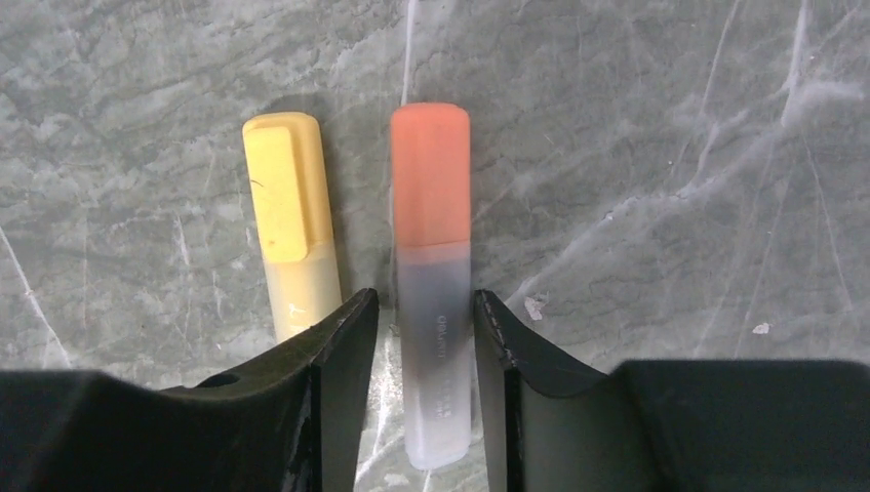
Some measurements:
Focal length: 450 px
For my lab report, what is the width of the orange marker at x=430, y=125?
2.2 centimetres.
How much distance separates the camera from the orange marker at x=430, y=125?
12.4 centimetres.
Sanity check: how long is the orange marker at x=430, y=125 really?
11.8 centimetres.
